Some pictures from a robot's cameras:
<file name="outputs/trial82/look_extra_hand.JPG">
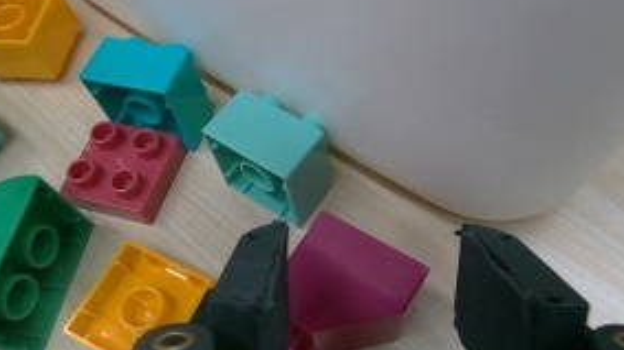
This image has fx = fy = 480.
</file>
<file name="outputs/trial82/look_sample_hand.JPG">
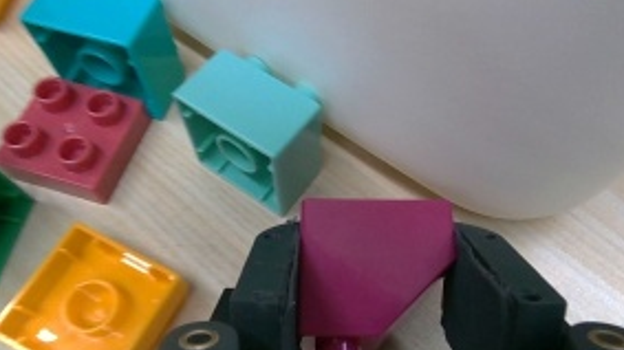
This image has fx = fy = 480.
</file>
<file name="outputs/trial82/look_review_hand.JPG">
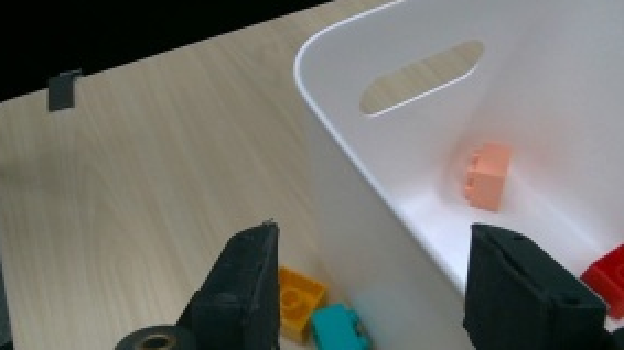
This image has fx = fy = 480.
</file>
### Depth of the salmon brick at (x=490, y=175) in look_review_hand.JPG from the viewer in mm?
I'd estimate 305 mm.

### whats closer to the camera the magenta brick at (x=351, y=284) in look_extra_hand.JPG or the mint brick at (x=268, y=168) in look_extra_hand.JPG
Going with the magenta brick.

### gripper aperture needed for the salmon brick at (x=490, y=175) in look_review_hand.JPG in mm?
Maybe 23 mm.

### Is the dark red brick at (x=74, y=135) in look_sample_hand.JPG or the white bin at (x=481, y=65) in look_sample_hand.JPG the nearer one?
The closer one is the white bin.

